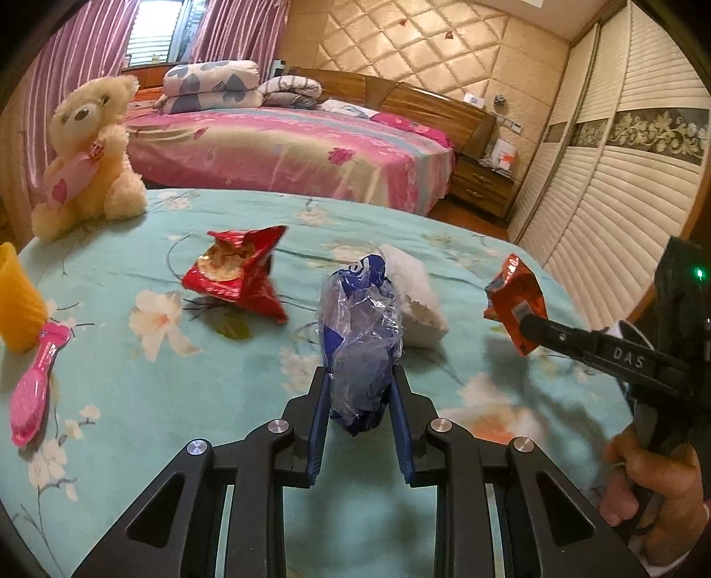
Should the camera pan right to bring the teal cloth at (225,372) to the centre of the shot?
=> no
Which half of the photo, right or left, would you crop off to keep the part of the teal cloth at (225,372)?
=> right
